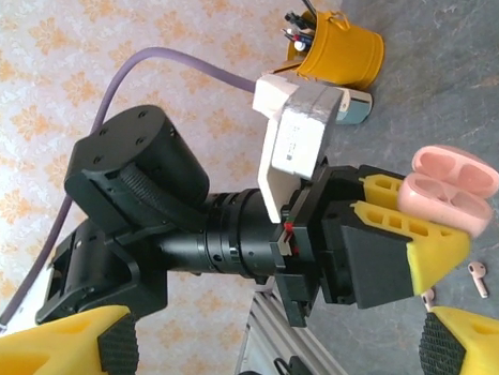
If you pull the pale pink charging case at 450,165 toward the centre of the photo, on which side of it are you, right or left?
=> left
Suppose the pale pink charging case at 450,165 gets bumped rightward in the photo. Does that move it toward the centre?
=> no
